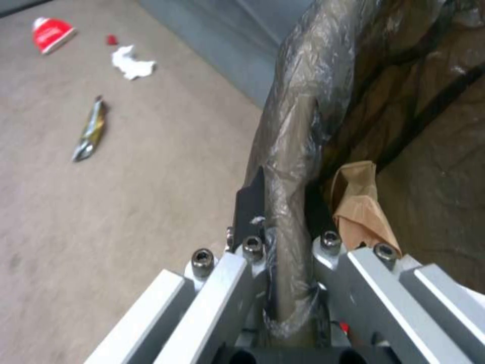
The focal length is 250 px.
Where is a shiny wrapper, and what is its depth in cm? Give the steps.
Position in the image: (92, 130)
Opposite edges: (81, 159), (104, 102)
Size in pixels = √((104 - 81)² + (159 - 102)²) = 61 px
Actual size ≈ 18.7 cm
Depth = focal length × actual size / size in pixels = 250 × 18.7 / 61 = 76.6 cm
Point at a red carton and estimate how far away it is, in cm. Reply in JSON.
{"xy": [50, 33], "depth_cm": 104.5}
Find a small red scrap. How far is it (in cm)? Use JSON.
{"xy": [112, 39], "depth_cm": 106.9}
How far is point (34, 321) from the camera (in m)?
0.49
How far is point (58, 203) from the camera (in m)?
0.64
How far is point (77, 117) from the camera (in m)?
0.81
